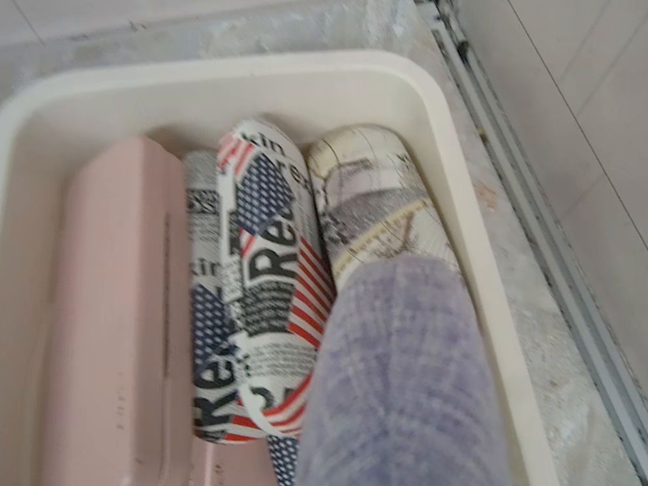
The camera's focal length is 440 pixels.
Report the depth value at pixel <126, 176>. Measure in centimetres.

The camera is 24.2 cm from pixel <126, 176>.

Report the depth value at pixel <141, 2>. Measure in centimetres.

The camera is 50.5 cm from pixel <141, 2>.

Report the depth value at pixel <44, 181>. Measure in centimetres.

The camera is 25.0 cm from pixel <44, 181>.

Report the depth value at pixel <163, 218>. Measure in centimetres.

The camera is 22.9 cm from pixel <163, 218>.

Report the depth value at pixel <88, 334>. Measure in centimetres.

The camera is 22.3 cm from pixel <88, 334>.

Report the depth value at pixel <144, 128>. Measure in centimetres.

The camera is 27.4 cm from pixel <144, 128>.

